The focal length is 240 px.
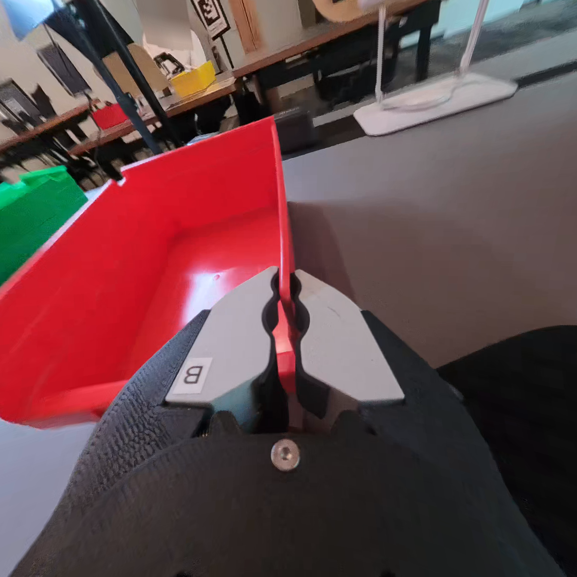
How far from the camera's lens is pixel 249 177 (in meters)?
0.326

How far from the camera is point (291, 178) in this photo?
1.307 feet

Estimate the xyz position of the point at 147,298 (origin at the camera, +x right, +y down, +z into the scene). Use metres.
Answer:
(-0.163, 0.011, 0.279)

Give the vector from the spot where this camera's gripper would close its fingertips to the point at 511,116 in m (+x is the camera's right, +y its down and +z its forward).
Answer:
(0.309, -0.233, 0.179)

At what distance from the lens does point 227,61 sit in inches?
89.83

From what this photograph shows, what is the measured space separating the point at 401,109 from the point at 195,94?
5.179 feet

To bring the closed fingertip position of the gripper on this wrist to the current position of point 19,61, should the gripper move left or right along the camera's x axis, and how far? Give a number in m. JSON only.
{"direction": "left", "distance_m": 3.648}

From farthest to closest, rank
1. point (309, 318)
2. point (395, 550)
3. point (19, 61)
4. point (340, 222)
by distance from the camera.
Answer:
1. point (19, 61)
2. point (340, 222)
3. point (309, 318)
4. point (395, 550)

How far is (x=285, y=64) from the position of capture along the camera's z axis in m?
1.378

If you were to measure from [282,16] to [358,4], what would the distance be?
496.7 centimetres

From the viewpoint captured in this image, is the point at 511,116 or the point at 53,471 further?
the point at 511,116

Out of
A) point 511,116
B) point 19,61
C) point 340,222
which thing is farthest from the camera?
point 19,61

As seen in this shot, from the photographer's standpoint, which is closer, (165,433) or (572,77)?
(165,433)

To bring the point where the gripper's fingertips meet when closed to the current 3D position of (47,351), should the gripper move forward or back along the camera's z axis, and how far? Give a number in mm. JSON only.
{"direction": "forward", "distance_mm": 22}

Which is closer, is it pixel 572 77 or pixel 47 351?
pixel 47 351

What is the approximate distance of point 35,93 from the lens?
2124 millimetres

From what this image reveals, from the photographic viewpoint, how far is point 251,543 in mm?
38

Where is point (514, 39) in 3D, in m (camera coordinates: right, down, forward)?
(2.376, -2.623, 2.550)

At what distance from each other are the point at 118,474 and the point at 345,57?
1851 mm

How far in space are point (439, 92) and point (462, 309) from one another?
466 mm

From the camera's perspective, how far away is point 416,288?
204mm

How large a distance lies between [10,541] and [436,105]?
2.275ft

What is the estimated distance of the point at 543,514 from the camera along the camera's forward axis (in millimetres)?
99

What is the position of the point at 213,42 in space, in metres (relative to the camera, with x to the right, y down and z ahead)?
(-0.666, -2.195, 2.157)

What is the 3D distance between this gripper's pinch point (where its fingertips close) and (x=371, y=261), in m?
0.118

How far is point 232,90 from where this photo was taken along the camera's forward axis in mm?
1363

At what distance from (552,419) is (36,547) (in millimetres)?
190
